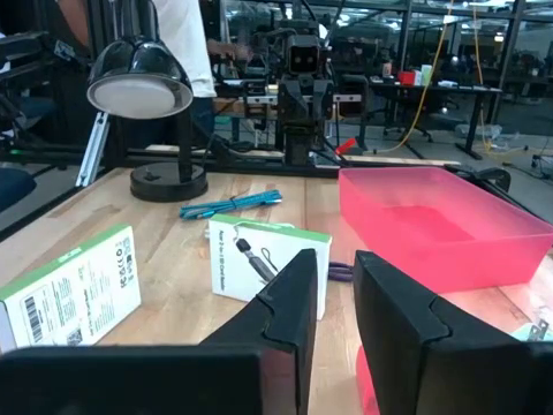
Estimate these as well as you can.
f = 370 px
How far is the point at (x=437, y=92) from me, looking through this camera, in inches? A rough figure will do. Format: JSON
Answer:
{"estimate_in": 170}
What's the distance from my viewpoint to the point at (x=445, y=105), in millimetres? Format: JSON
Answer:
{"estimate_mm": 4487}
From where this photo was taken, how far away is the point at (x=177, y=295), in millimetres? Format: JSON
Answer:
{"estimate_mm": 387}
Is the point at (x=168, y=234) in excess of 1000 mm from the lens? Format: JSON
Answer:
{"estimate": false}
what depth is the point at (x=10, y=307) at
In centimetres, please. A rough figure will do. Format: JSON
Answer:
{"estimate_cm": 25}
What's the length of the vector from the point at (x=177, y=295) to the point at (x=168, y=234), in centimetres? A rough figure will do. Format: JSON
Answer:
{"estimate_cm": 14}
